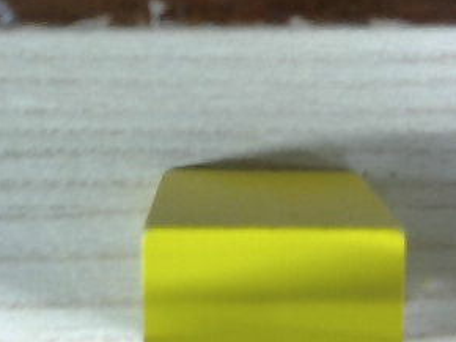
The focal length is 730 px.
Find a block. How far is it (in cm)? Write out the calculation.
Position in the image: (272, 270)
Opposite edges: (145, 319), (401, 319)
Size in pixels = 401 - 145 = 256 px
Actual size ~ 4.8 cm
Distance = focal length * actual size / size in pixels = 730 * 4.8 / 256 = 13.7 cm
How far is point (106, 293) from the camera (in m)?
0.19
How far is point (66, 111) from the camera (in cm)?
18.3
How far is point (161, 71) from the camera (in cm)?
18.1
